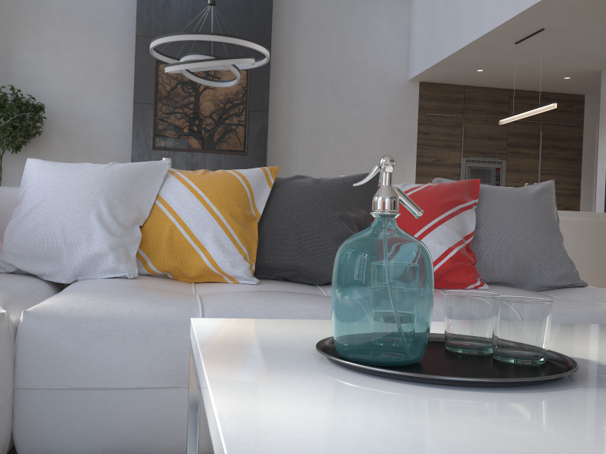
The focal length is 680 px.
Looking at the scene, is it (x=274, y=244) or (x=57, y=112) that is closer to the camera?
(x=274, y=244)

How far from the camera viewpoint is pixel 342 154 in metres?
8.23

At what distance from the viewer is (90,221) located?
212cm

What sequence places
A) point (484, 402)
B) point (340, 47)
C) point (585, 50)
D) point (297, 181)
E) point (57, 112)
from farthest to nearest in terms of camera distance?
point (340, 47) → point (57, 112) → point (585, 50) → point (297, 181) → point (484, 402)

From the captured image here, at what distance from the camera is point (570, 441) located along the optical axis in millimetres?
556

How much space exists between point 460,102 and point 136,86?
3928 mm

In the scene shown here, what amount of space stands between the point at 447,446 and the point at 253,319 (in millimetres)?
722

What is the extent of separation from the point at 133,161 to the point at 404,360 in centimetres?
696

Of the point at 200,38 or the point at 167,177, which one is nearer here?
the point at 167,177

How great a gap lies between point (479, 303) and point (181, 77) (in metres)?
7.00

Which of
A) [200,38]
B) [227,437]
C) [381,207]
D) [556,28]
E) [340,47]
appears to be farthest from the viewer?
[340,47]

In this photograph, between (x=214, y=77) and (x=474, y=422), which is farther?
(x=214, y=77)

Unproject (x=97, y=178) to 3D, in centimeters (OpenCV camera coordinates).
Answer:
(-67, -16, 222)

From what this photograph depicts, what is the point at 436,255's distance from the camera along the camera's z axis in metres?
2.33

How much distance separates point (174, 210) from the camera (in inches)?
87.5

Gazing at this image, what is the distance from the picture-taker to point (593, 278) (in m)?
5.50

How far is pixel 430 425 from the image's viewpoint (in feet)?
1.92

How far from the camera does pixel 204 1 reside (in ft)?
24.9

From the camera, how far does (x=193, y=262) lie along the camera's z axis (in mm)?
2170

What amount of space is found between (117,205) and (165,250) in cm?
22

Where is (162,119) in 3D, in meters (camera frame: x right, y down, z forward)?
(-1.54, -1.18, 7.48)

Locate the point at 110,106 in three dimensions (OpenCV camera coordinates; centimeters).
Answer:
(-218, -137, 770)

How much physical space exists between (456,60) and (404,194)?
6894mm
